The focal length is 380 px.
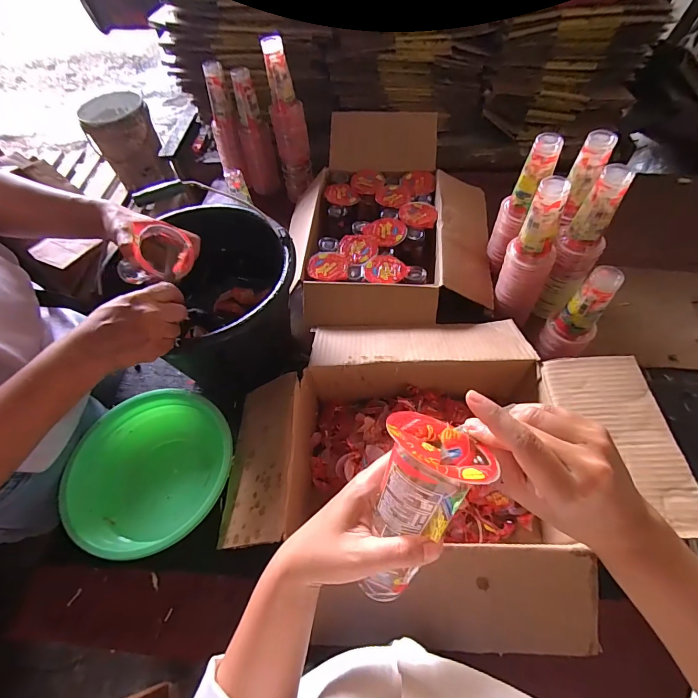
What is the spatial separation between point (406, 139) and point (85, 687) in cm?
155.5

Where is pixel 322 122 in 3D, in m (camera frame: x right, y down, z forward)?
(-0.069, -0.590, 0.978)

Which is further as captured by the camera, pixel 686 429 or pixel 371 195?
pixel 371 195

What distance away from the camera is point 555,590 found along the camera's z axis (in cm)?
40.2

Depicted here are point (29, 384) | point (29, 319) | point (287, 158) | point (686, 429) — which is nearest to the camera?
point (29, 384)

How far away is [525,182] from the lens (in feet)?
1.952

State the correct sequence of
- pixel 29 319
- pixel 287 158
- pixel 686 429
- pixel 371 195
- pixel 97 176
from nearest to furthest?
pixel 29 319, pixel 686 429, pixel 371 195, pixel 287 158, pixel 97 176

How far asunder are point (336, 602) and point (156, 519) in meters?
0.297

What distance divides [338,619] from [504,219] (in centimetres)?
64.8

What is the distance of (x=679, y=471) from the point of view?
1.398 feet

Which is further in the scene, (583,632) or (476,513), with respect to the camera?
(476,513)

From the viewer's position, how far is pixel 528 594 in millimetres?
407

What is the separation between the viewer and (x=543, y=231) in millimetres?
546

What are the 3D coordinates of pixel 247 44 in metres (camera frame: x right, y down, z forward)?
(-0.236, -0.710, 0.879)

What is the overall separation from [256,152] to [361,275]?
0.503m

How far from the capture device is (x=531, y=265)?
1.978ft

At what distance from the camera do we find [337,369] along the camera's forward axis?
556 millimetres

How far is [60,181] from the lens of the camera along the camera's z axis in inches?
62.17

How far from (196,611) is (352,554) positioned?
16.10 inches

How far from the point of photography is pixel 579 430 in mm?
221

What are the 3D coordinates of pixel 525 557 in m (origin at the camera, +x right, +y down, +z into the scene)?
(0.191, 0.226, 0.407)

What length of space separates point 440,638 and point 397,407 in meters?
0.287

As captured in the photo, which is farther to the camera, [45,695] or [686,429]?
[45,695]
